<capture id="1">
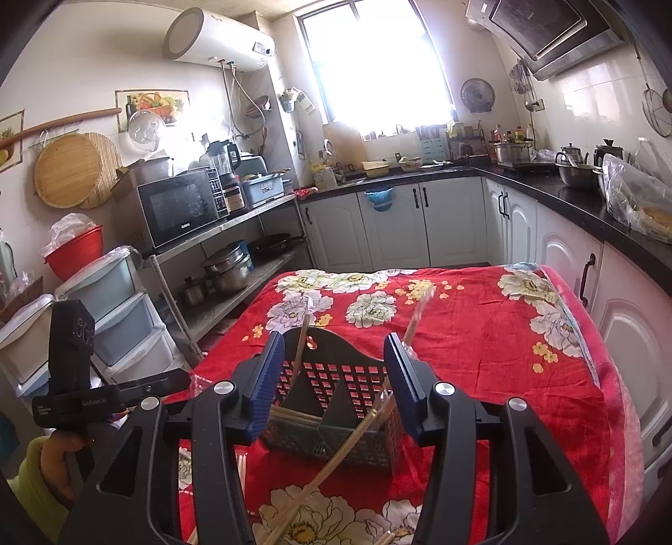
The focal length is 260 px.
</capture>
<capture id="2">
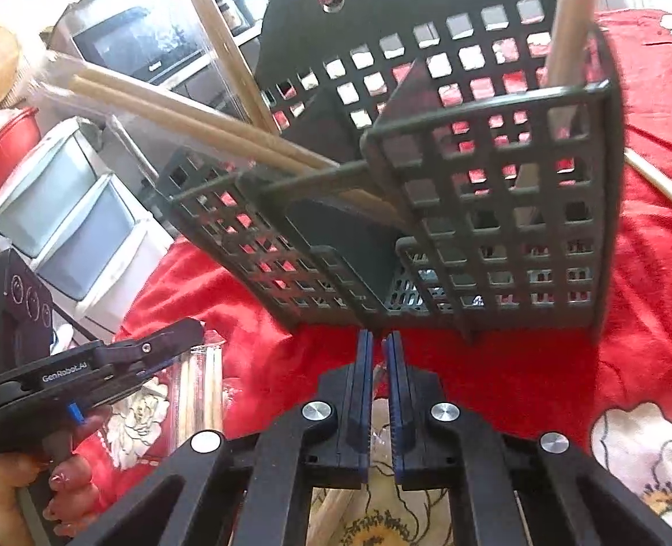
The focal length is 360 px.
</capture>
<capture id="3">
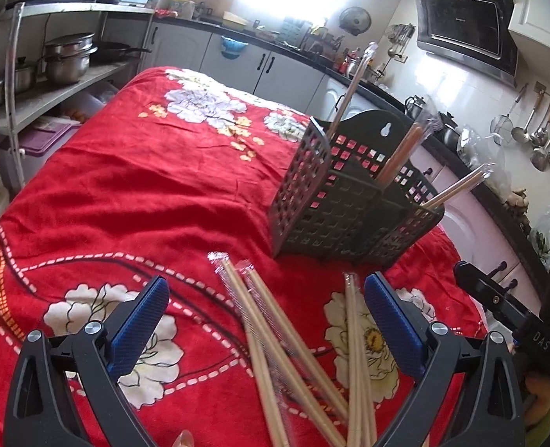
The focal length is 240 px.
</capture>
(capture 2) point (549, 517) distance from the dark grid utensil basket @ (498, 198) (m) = 0.08
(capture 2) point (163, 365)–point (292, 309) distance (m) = 0.09
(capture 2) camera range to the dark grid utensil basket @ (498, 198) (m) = 0.09
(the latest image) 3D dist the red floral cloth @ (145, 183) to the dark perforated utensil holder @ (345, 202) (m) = 0.20
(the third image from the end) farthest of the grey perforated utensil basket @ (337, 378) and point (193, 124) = point (193, 124)
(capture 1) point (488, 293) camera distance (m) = 0.46
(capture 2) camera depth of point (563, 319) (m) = 0.12
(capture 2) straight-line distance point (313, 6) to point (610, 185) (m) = 0.13
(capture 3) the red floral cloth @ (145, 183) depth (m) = 0.22
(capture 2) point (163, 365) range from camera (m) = 0.20
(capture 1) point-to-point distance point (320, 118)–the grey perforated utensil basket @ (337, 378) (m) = 2.26
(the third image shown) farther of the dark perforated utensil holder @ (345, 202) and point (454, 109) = point (454, 109)
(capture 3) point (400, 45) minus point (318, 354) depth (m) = 1.22
